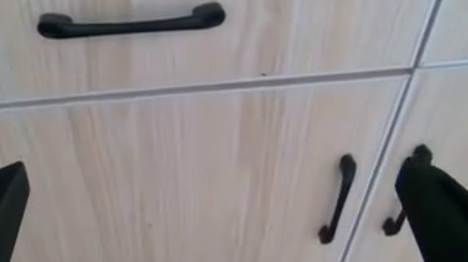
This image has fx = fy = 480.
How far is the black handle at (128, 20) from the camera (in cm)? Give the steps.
True size ≈ 13.8 cm
Edge pixels: (37, 27), (223, 14)
Size in the image = √((223 − 37)² + (27 − 14)²) = 186 px
Distance from the camera = focal length × true size / size in the image = 480 × 13.8 / 186 = 35.6 cm
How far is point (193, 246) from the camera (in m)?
0.58
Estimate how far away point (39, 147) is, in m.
0.45
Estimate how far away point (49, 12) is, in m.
0.35
